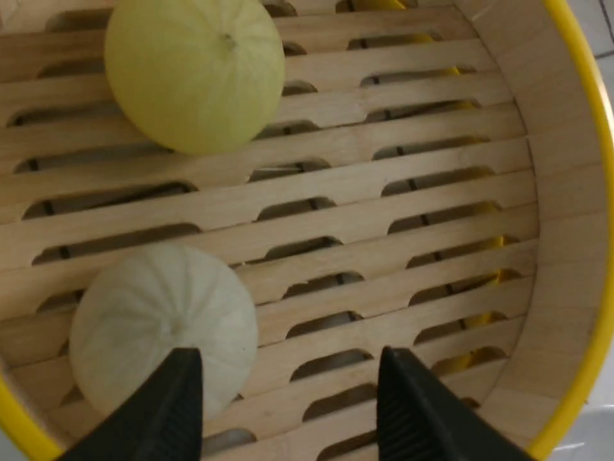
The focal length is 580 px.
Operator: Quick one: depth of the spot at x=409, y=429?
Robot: 10.0cm
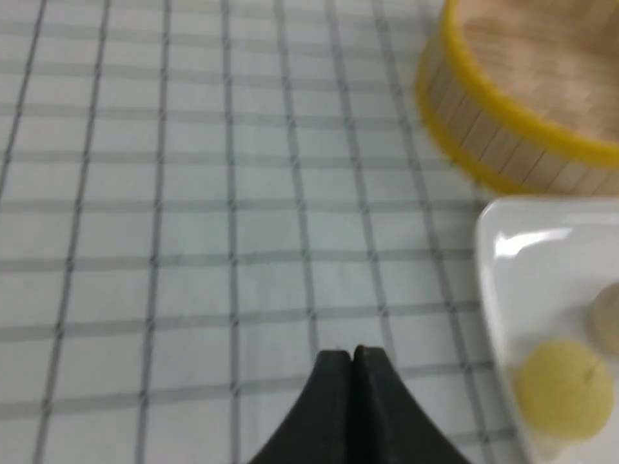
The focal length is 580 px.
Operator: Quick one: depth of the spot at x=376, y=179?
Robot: 46.5cm
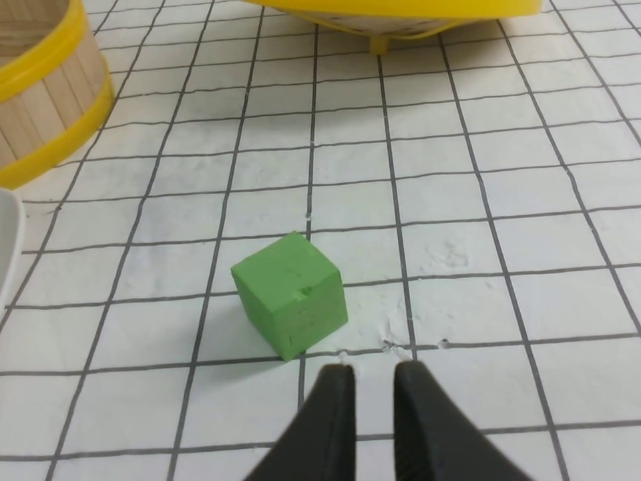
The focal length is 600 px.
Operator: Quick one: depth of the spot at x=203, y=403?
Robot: 25.2cm
